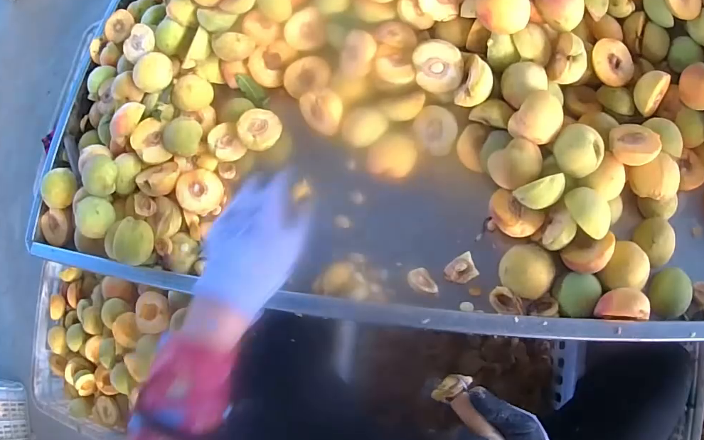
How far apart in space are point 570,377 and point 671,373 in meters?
0.155

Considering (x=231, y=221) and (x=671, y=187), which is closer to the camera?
(x=231, y=221)

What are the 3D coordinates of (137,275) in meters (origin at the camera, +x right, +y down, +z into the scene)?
(-0.288, 0.075, 0.532)

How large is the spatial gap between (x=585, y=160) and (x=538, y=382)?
1.221 feet

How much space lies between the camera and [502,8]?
0.420 metres

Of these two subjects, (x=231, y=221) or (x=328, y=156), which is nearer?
(x=231, y=221)

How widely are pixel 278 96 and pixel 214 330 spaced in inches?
15.17

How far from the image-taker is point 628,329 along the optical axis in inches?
14.82

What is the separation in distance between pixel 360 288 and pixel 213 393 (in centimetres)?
21.3

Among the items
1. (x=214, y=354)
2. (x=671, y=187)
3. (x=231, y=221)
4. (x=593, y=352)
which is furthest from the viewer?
(x=593, y=352)

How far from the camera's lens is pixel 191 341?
0.336m

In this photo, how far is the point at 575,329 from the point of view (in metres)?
0.392

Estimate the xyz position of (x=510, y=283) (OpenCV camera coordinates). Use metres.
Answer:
(0.172, 0.070, 0.448)

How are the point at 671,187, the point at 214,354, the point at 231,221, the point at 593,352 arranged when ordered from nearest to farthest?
the point at 214,354 < the point at 231,221 < the point at 671,187 < the point at 593,352

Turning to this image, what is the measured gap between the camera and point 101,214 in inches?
21.50

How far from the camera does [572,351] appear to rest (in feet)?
1.750

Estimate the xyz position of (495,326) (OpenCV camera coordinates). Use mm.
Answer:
(142, 107, 411)

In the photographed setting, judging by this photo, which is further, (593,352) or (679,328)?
(593,352)

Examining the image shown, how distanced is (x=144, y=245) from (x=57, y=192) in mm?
225

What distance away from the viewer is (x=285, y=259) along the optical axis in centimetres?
36.6

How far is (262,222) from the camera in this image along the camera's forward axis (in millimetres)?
364

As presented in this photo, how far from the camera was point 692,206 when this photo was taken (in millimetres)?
441

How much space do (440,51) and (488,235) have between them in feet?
0.724
